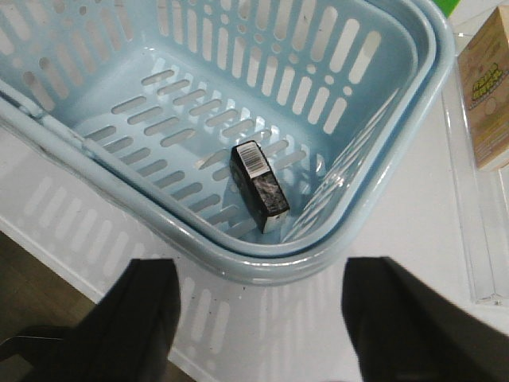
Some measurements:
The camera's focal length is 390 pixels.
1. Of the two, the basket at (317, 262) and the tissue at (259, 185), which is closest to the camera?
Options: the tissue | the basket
the basket
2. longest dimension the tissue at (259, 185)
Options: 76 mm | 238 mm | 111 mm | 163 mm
76 mm
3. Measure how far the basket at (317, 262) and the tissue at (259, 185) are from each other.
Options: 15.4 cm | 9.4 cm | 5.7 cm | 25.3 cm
15.4 cm
